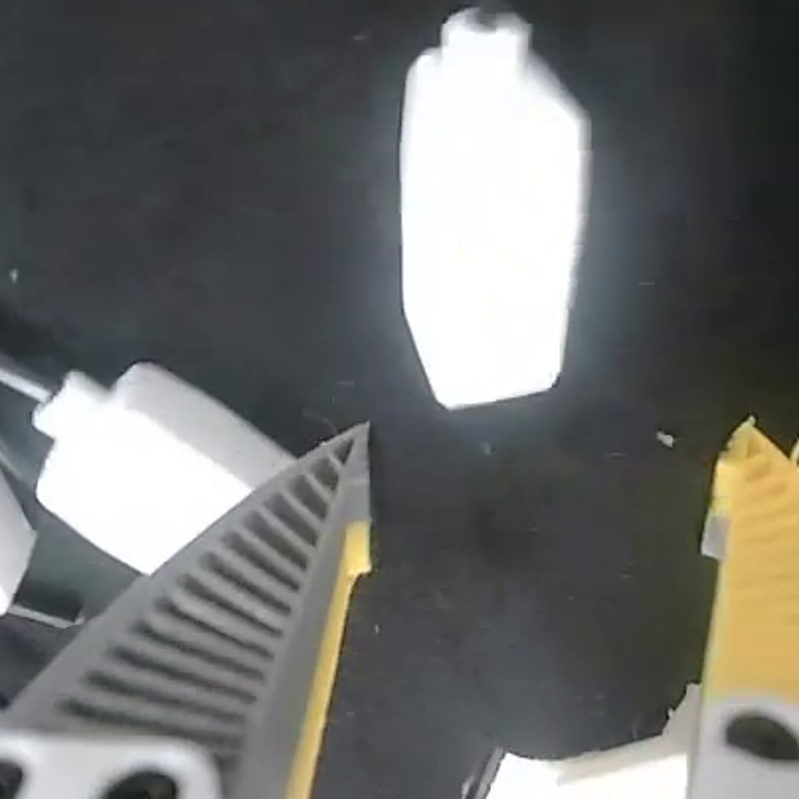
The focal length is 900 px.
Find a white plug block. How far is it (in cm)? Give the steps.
Position in the image: (151, 459)
Edges: (85, 537), (198, 390)
Size in pixels = √((198 − 85)² + (537 − 390)²) = 185 px
Physical size ≈ 3.3 cm
Distance from the camera = focal length × physical size / size in pixels = 900 × 3.3 / 185 = 16.1 cm
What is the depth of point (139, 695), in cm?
8.1
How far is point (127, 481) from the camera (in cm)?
16.0
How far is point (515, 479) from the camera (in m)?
0.194
